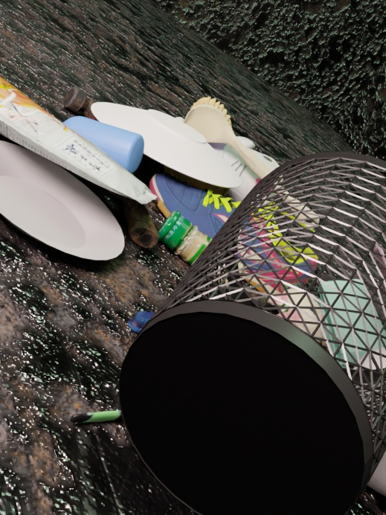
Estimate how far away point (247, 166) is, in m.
1.001
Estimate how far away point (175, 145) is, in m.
0.919
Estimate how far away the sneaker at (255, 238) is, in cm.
88.6
